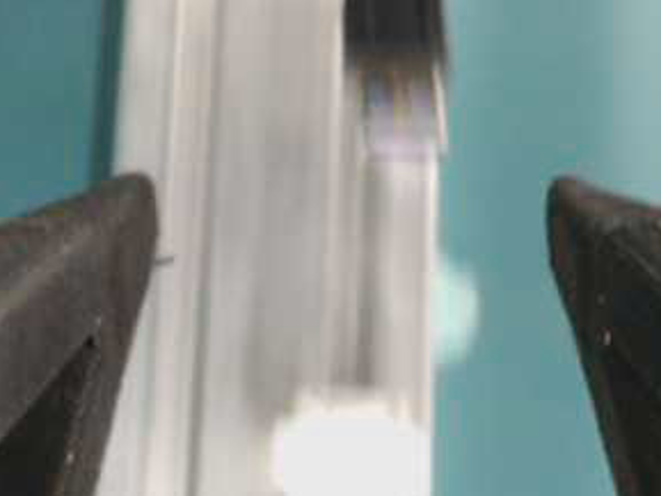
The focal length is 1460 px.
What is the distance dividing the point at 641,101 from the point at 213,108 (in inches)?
3.49

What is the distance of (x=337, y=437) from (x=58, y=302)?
0.468 feet

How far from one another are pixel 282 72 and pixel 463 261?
0.171ft

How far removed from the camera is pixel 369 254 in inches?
10.59

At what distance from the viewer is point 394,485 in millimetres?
255

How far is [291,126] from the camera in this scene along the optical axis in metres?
0.27

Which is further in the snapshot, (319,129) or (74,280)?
(319,129)

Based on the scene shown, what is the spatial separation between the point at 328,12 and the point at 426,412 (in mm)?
78

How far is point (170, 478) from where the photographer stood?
25.5 cm

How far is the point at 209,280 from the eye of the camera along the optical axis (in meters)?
0.26

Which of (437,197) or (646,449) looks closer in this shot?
(646,449)

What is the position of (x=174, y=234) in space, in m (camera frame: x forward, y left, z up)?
(0.265, 0.028, 0.003)

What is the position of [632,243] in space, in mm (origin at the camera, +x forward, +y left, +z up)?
(122, -25, 0)

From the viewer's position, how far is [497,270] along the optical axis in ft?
0.94

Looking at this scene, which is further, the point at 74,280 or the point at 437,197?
the point at 437,197

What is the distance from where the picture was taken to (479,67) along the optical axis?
11.66 inches

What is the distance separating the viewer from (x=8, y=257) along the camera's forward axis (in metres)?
0.12

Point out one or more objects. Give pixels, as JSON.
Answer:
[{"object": "plug", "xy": [389, 33]}, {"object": "blurred ring", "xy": [344, 465]}]
